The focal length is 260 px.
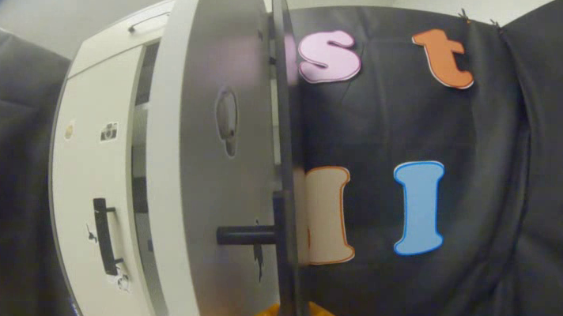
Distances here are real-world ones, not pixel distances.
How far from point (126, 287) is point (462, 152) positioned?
0.918 metres

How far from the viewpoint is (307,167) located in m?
0.710

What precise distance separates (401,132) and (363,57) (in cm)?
29.8

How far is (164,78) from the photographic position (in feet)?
0.326

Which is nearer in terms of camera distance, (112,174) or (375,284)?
(112,174)

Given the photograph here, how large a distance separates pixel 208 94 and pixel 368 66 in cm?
72.1

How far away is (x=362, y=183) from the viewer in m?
0.681

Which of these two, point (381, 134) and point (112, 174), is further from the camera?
point (381, 134)

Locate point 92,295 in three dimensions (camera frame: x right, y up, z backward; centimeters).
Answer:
(-41.6, -30.2, -34.7)

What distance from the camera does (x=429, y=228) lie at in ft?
2.052

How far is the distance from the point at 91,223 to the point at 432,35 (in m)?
1.118

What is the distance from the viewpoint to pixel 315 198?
2.301 feet

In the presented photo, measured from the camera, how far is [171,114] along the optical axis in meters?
0.097

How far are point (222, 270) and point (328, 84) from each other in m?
0.707

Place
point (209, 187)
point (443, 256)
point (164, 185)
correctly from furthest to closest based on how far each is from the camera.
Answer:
1. point (443, 256)
2. point (209, 187)
3. point (164, 185)

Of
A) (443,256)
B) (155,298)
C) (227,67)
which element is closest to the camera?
(227,67)

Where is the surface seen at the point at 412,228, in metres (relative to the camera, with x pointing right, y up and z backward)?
(0.382, -0.221, -0.639)

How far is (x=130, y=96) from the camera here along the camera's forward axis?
38.6cm

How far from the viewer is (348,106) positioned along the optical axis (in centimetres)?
70.9

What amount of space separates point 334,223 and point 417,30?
81.3 centimetres

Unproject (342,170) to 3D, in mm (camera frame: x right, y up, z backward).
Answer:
(171, -36, -694)

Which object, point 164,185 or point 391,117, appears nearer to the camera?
point 164,185

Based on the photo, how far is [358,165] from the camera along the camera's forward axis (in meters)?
0.687
